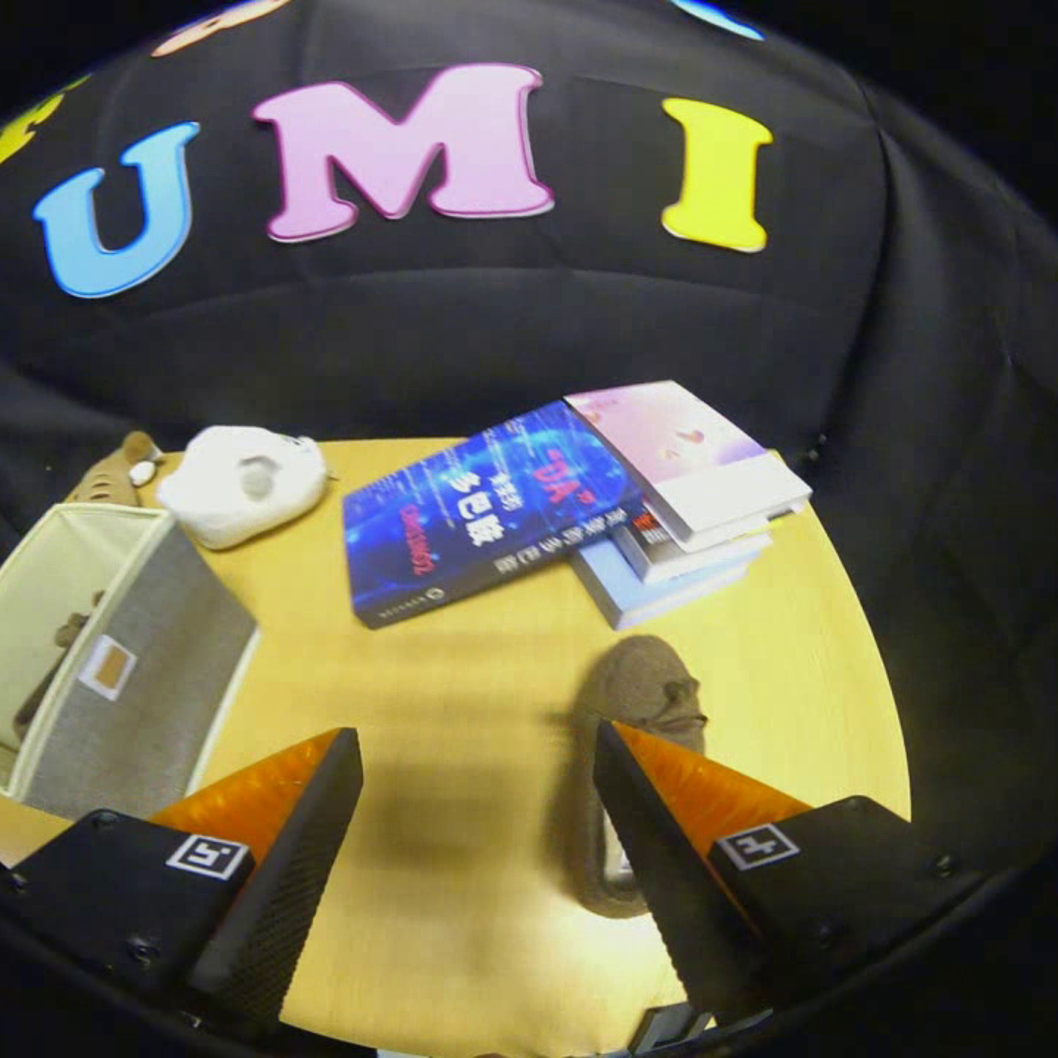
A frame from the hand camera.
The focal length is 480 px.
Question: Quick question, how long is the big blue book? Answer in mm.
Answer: 268 millimeters.

